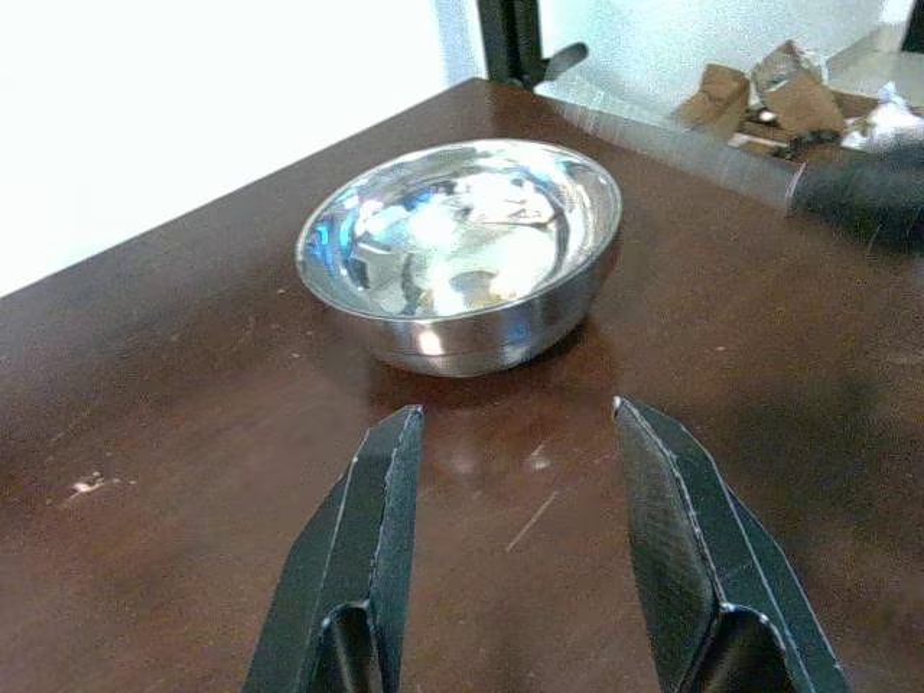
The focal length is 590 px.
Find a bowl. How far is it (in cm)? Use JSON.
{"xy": [462, 246], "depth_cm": 33.9}
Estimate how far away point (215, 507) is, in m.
0.264
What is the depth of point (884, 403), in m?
0.246
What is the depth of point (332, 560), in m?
0.070
